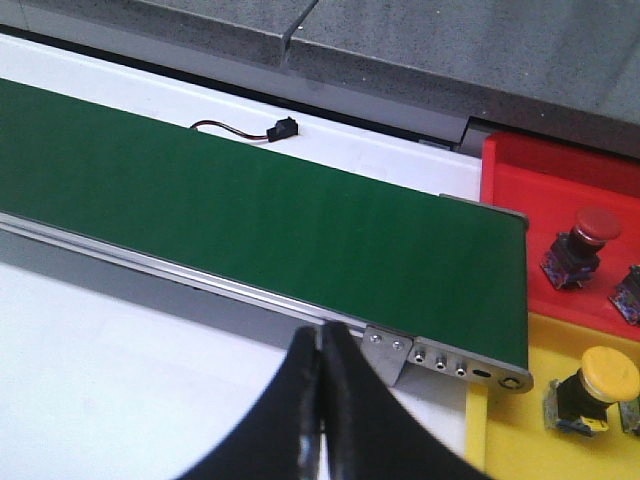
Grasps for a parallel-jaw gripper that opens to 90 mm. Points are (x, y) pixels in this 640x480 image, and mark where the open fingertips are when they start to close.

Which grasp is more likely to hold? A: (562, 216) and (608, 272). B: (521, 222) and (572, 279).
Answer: A

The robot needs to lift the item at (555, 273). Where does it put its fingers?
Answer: [[551, 225], [615, 262]]

